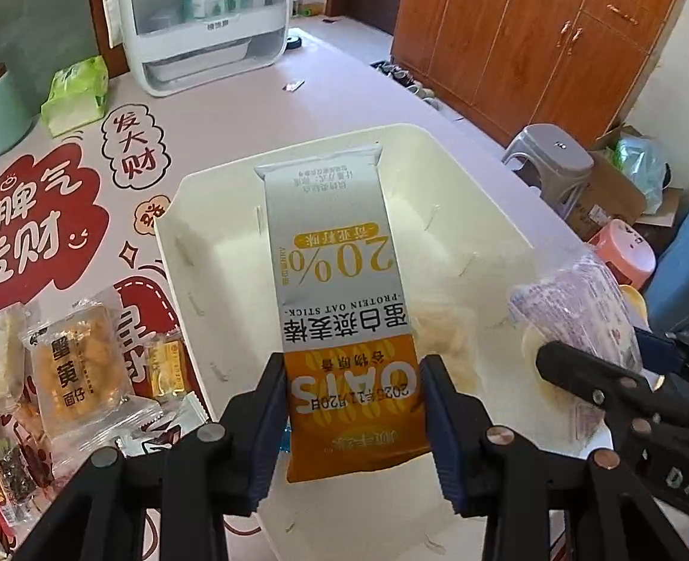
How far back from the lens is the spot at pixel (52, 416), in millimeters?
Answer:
Estimated at 190 mm.
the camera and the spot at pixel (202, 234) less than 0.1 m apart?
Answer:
Nope.
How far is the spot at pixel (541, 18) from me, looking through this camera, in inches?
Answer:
Around 45.1 in.
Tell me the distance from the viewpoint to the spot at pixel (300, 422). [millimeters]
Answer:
104 mm, roughly.
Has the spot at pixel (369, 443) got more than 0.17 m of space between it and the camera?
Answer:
Nope.
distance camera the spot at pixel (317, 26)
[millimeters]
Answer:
2433 mm.
